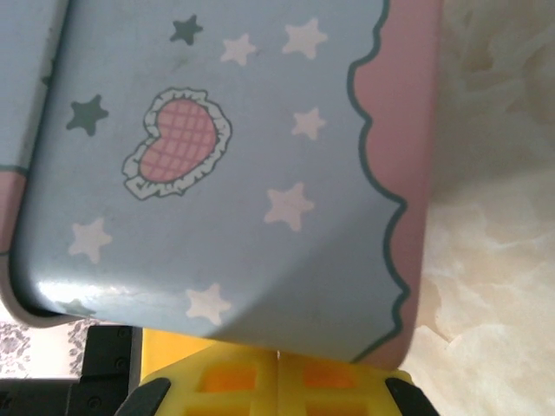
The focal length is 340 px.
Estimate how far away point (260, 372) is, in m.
0.066
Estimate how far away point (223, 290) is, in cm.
5.3
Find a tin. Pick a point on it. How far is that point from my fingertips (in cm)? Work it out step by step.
Where the fingertips would meet: at (279, 340), depth ~ 9.3 cm
Tin: at (244, 173), depth ~ 5.5 cm
Forward = object depth - fingertip depth = 5.5 - 9.3 = -3.8 cm
Right of the fingertips ~ -0.6 cm
Down from the fingertips ~ -4.1 cm
Distance = sqrt(forward**2 + right**2 + down**2) = sqrt((-3.8)**2 + (-0.6)**2 + (-4.1)**2) = 5.6 cm
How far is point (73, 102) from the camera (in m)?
0.060
